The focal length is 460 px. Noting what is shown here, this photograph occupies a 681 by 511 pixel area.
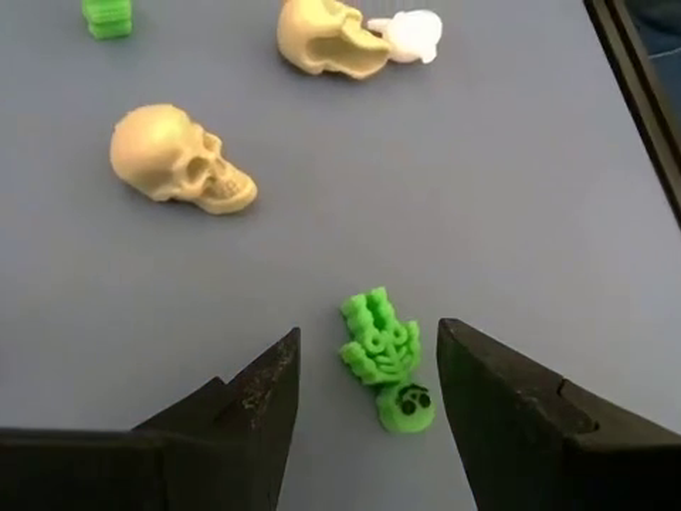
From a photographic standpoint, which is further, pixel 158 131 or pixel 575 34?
pixel 575 34

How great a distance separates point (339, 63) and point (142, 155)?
6.9 cm

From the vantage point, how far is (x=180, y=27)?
0.13 meters

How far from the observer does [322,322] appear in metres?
0.12

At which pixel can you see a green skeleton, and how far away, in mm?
[382,361], 114 mm

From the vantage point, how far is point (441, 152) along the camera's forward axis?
6.02 inches

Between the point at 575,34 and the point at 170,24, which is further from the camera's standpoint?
the point at 575,34

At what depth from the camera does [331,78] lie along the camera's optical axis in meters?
0.15

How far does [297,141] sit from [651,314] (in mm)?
134

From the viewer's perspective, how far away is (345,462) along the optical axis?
112 mm

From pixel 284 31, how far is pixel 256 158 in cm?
3.9

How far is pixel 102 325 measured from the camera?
0.10m

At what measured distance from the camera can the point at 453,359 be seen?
0.09m

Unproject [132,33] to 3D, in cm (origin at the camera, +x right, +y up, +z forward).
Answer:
(-6.0, 6.4, 12.8)

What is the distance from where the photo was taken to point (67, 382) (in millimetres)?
96

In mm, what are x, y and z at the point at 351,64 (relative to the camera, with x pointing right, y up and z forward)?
(3, 58, 141)

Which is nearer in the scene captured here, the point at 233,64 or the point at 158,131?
the point at 158,131
